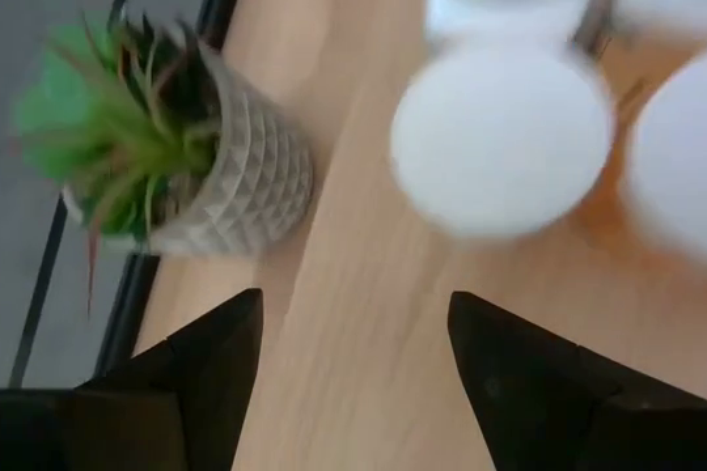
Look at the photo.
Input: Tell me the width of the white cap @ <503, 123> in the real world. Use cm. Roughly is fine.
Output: 4 cm
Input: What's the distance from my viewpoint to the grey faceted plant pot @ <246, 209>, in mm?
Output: 257 mm
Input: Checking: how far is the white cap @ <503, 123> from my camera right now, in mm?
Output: 91 mm
